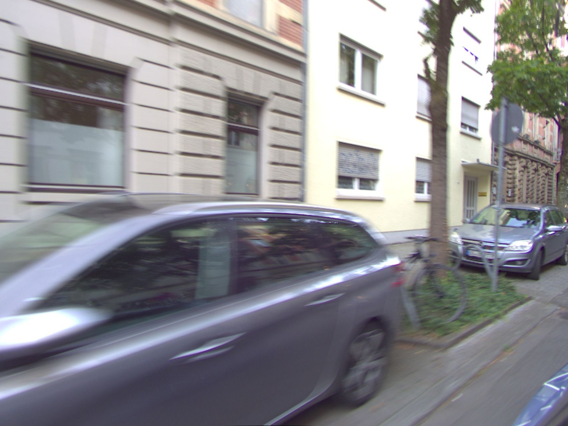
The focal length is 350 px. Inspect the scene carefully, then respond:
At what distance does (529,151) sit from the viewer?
2072cm

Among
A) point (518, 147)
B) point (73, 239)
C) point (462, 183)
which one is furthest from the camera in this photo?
point (518, 147)

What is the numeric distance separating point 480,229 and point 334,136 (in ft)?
13.2

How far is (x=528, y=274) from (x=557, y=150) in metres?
24.2

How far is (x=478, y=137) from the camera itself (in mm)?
15961

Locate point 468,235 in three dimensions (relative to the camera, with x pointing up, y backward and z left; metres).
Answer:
(-0.47, -7.71, -3.95)

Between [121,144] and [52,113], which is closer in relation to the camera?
[121,144]

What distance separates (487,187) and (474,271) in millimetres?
11354

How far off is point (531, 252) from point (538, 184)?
64.3 ft

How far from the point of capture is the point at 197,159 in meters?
6.44

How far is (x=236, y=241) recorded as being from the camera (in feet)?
11.0

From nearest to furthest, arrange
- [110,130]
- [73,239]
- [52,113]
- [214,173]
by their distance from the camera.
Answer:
[73,239] → [110,130] → [214,173] → [52,113]

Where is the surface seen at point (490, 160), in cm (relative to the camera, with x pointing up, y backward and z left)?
(240, -1697, -971)

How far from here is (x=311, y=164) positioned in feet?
28.7

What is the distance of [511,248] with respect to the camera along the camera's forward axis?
7.05m

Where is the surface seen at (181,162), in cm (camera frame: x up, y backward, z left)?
(87, -622, 184)

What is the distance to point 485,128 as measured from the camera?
54.0 ft

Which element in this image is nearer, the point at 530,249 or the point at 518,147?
the point at 530,249

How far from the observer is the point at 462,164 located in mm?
14827

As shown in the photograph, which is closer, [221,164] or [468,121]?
[221,164]

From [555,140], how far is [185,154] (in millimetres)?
29277

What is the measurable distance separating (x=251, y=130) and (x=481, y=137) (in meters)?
12.9

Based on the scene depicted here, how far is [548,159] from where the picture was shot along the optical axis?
77.2ft
